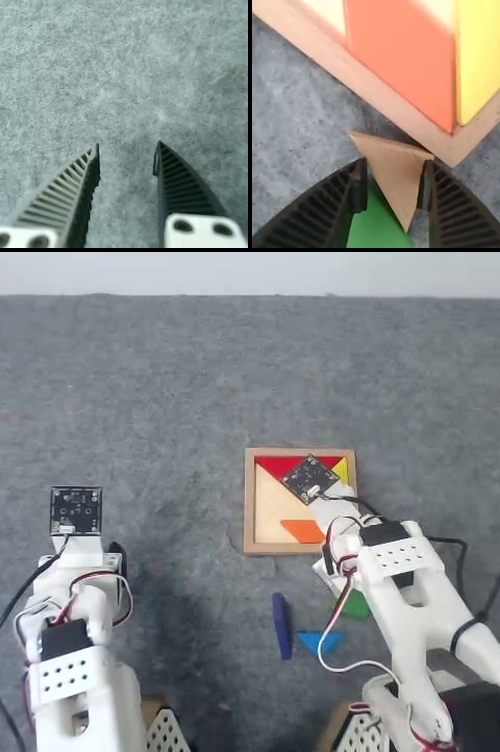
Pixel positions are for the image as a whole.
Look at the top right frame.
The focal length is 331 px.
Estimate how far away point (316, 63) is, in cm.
12.1
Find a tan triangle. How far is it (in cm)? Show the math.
Location: (395, 180)
Edge pixels: (376, 182), (427, 152)
Apparent span = √((427 − 376)² + (182 − 152)²) = 59 px
Actual span ≈ 2.2 cm
Depth = focal length × actual span / apparent span = 331 × 2.2 / 59 = 12.3 cm
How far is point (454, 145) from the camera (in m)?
0.127
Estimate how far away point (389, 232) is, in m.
0.136
